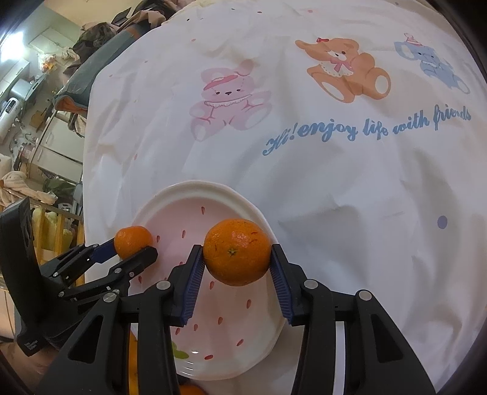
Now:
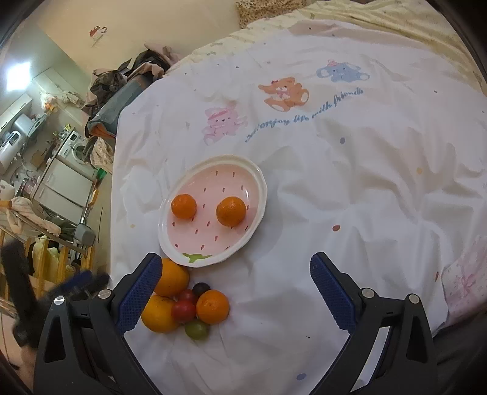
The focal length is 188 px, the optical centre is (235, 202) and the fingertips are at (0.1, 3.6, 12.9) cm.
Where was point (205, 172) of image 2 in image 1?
[183, 204]
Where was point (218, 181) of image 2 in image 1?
[205, 226]
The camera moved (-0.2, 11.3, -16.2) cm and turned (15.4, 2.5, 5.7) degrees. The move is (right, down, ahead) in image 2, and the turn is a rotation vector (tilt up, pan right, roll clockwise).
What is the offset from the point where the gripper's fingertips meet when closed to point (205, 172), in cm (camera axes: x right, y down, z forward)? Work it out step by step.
In image 1: (183, 204)
Lens distortion: small
Without the rotation = (183, 204) rotated by (-15.4, -2.5, -5.7) degrees = (175, 262)
Disparity in y = 262 - 172 = 90 px
Pixels from centre = 262 - 202 = 60 px
Depth = (focal length * move down - pixels from centre * move ahead) / disparity = (188 * 11.3 - 60 * (-16.2)) / 90 = (2124.4 - (-972)) / 90 = 3096.4 / 90 = 34.4 cm
Right of the camera ~ -5.7 cm
Down from the camera ~ -5.6 cm
From the fingertips = (right, down, depth) - fingertips = (-5.7, -5.6, 34.4) - (0.1, 3.6, 12.9) = (-5.8, -9.2, 21.5) cm
Is that point where the fingertips would close? no
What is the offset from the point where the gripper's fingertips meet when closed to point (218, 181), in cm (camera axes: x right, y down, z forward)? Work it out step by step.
In image 1: (205, 226)
Lens distortion: small
Without the rotation = (205, 226) rotated by (-15.4, -2.5, -5.7) degrees = (199, 285)
Disparity in y = 285 - 181 = 104 px
Pixels from centre = 285 - 202 = 83 px
Depth = (focal length * move down - pixels from centre * move ahead) / disparity = (188 * 11.3 - 83 * (-16.2)) / 104 = (2124.4 - (-1344.6)) / 104 = 3469 / 104 = 33.4 cm
Right of the camera = (x - centre x) * depth / focal length = (218 - 235) * 33.4 / 188 = -3.0 cm
Down from the camera = (y - centre y) * depth / focal length = (181 - 202) * 33.4 / 188 = -3.7 cm
From the fingertips = (right, down, depth) - fingertips = (-3.0, -3.7, 33.4) - (0.1, 3.6, 12.9) = (-3.1, -7.3, 20.5) cm
Is that point where the fingertips would close? no
